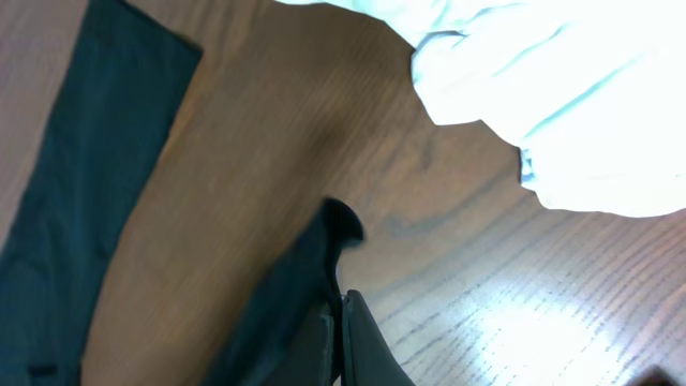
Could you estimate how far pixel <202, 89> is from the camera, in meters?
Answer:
About 0.293 metres.
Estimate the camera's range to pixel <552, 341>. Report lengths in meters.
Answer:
About 0.241 metres.
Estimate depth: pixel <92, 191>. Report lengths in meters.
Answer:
About 0.335 metres.
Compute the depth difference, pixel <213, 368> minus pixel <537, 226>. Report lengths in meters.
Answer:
About 0.082 metres.
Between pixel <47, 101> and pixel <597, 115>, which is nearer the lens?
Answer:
Pixel <597, 115>.
